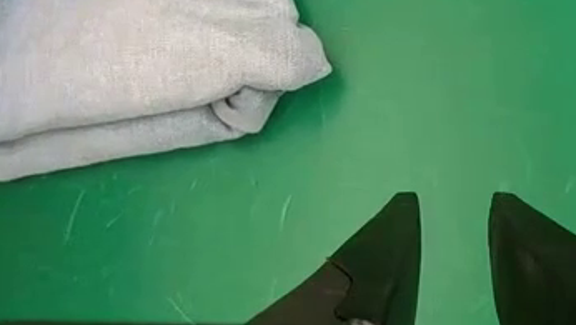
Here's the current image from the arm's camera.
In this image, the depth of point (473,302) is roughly 265 mm.
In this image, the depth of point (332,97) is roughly 326 mm.
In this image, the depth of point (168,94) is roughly 317 mm.
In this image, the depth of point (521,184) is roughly 272 mm.
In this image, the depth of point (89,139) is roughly 351 mm.
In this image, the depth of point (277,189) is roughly 321 mm.
